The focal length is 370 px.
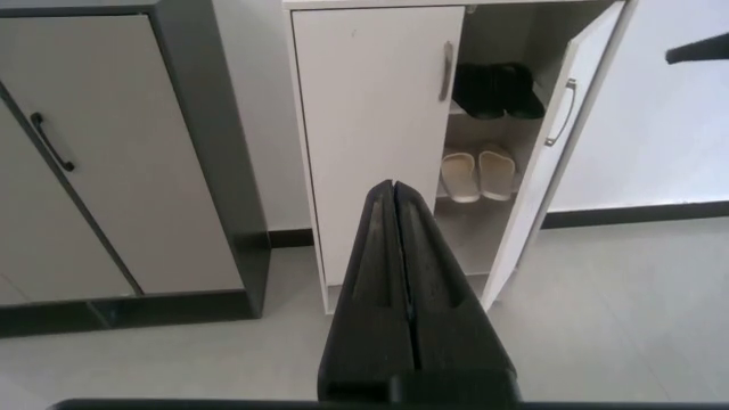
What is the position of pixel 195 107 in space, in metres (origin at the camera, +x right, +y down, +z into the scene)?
(-0.217, -0.132, 0.480)

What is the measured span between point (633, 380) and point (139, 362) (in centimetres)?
93.3

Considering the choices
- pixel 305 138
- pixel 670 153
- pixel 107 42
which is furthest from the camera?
pixel 670 153

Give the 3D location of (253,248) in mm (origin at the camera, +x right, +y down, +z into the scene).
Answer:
(-219, 79, 742)

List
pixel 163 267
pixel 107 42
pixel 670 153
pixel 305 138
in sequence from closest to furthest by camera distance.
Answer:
1. pixel 107 42
2. pixel 305 138
3. pixel 163 267
4. pixel 670 153

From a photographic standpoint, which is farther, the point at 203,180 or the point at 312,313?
the point at 312,313

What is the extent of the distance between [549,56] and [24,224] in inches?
32.41

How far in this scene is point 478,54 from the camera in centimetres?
64.5

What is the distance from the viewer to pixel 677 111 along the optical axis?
767 millimetres

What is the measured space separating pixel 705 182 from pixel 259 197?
3.546 feet

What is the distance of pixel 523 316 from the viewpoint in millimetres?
775

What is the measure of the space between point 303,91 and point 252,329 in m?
0.508

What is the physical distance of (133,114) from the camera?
0.452 metres

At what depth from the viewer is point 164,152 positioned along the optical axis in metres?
0.490

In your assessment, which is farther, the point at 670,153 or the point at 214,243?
the point at 670,153

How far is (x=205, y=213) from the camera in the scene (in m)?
0.564

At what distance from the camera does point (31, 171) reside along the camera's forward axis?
489 mm

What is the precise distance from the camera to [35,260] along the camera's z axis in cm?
59.2

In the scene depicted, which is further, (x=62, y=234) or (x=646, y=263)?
(x=646, y=263)

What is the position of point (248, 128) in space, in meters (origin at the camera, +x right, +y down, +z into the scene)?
(-0.219, -0.155, 0.710)

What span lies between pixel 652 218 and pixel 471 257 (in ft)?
1.877

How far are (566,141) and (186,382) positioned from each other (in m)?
0.756

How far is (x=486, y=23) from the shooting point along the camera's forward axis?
0.613 m
